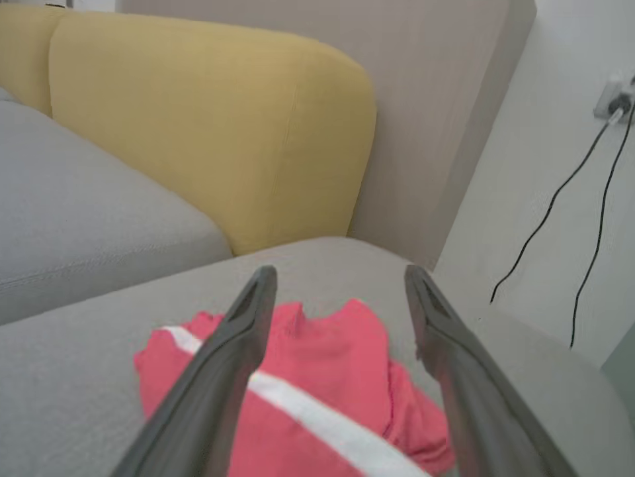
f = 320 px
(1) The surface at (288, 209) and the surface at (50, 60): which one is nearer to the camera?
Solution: the surface at (288, 209)
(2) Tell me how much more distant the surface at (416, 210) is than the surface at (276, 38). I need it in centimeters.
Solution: about 13.5 cm
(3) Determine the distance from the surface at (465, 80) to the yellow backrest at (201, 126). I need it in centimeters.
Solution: about 50.6 cm
